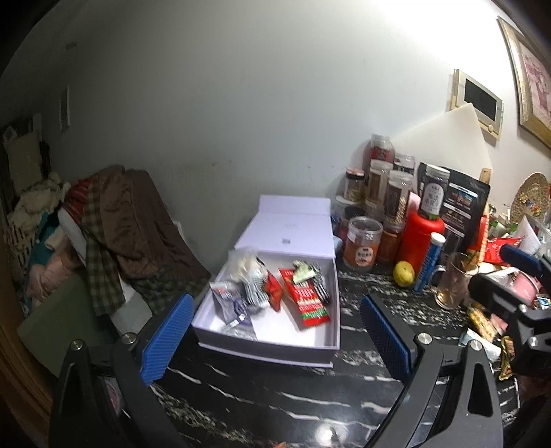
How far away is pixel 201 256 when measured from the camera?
979 millimetres

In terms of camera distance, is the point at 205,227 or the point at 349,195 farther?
the point at 205,227

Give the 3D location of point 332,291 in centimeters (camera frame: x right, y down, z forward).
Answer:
(11.3, 11.4, 39.2)

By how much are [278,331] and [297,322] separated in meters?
0.039

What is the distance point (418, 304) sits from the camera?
14.58 inches

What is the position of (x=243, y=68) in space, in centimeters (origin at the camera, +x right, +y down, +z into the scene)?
(-10.2, -53.8, 52.8)

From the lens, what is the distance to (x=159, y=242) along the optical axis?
795 mm

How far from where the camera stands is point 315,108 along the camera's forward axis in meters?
0.544

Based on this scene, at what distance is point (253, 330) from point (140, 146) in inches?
36.88

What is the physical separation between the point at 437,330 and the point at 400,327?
0.389m

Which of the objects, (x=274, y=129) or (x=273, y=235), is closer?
(x=273, y=235)

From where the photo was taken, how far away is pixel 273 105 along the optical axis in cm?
57.4

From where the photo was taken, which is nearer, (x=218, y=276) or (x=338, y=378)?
(x=338, y=378)

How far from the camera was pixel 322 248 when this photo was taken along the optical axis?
0.467 m

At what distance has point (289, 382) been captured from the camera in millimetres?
258

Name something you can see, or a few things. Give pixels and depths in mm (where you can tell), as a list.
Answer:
- jars [379,178]: 461 mm
- glass mug [452,282]
- lemon [403,274]: 403 mm
- box [320,351]: 259 mm

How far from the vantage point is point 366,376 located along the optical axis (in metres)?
0.252

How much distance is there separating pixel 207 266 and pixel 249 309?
695 mm
